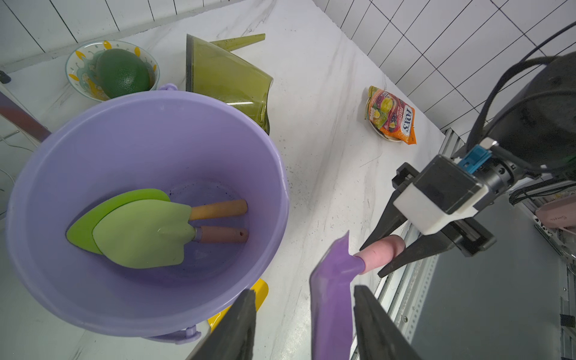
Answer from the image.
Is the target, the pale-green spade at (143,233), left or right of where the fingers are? Left, no doubt.
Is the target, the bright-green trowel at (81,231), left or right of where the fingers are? Left, no doubt.
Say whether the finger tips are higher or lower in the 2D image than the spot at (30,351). The finger tips are higher in the 2D image.
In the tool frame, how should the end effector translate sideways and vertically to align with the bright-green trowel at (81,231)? Move the gripper 19.6 cm left and 3.2 cm down.
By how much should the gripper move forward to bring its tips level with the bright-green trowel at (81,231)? 8.1 cm.
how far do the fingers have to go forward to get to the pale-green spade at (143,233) Roughly 11.4 cm ahead of the tips.
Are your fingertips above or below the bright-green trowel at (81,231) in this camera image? The fingertips appear below the bright-green trowel at (81,231) in the camera image.
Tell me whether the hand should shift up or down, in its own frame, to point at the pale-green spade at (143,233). To aim directly at the pale-green spade at (143,233), the end effector must shift, in its own frame, down.
